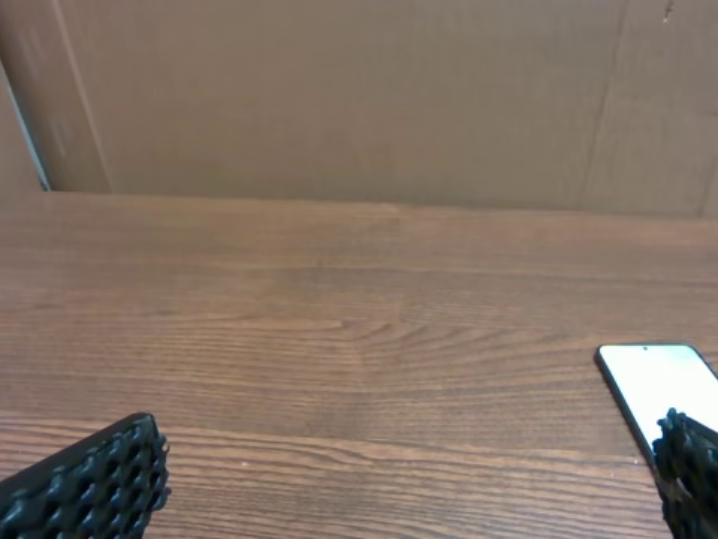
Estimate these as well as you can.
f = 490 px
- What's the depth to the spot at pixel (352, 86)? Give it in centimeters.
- Approx. 56 cm
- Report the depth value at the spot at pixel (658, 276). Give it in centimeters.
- Approx. 45 cm
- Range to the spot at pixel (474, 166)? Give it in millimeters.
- Approx. 585 mm
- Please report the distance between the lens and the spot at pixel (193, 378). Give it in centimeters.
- Approx. 36 cm
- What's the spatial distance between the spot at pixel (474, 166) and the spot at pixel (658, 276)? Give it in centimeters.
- Approx. 24 cm
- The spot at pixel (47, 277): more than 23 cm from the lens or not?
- Yes
